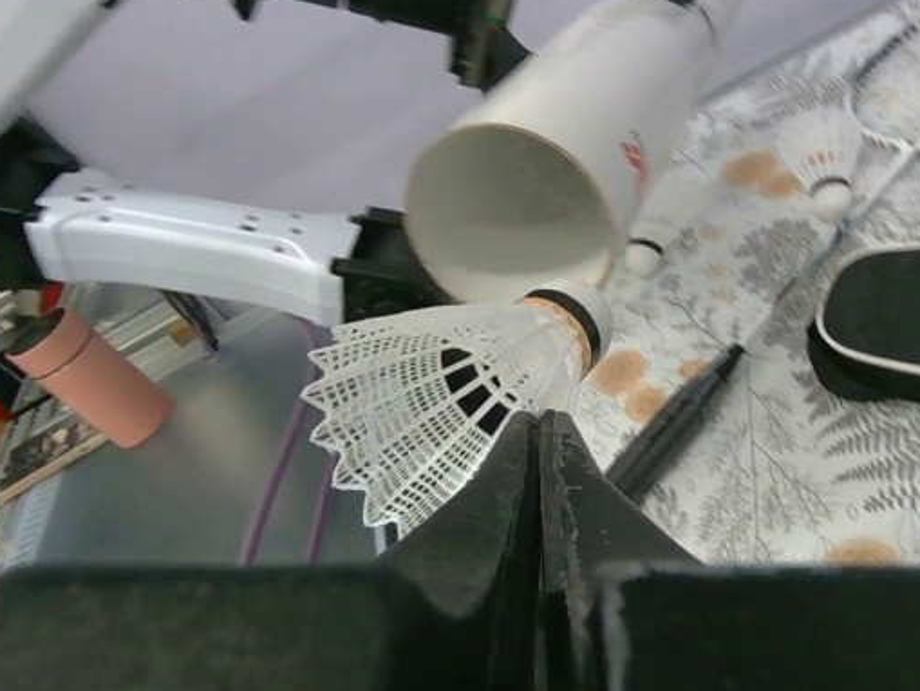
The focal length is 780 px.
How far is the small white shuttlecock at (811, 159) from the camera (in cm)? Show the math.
Actual size ≈ 6.2 cm
Edge pixels: (779, 153), (854, 167)
Size in pixels = √((854 - 779)² + (167 - 153)²) = 76 px
Distance from the camera = focal length × actual size / size in pixels = 780 × 6.2 / 76 = 63.6 cm
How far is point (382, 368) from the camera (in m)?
0.170
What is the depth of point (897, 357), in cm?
42.0
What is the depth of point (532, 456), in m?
0.117
